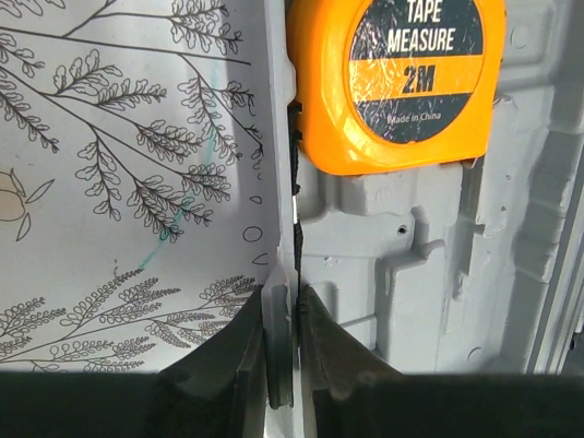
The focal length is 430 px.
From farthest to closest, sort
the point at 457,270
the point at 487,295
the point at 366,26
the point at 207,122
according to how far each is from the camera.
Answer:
1. the point at 487,295
2. the point at 457,270
3. the point at 207,122
4. the point at 366,26

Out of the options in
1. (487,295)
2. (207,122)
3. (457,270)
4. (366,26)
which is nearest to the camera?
(366,26)

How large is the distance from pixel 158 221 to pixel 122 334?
0.041 meters

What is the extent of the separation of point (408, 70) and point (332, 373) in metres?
0.076

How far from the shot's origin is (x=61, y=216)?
0.379ft

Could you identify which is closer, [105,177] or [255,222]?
[105,177]

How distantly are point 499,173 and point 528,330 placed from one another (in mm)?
86

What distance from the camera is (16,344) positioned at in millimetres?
123

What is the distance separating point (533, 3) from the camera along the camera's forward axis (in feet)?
0.454

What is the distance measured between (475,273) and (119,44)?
0.145m

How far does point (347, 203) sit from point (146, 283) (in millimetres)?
67

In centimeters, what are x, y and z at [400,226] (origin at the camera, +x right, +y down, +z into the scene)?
(3.7, 0.3, 14.5)

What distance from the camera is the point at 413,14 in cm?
10.3

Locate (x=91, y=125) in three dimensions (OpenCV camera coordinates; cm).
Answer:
(-5.2, -2.4, 11.1)

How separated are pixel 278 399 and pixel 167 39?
104 mm

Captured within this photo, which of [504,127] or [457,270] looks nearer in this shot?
[504,127]

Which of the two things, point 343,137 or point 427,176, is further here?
point 427,176

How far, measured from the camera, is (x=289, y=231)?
0.118m

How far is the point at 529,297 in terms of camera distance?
0.182 m

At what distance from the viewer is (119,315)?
0.433ft

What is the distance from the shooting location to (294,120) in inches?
4.34

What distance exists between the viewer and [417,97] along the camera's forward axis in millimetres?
111

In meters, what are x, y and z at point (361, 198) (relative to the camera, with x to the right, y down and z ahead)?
(0.020, -0.006, 0.125)
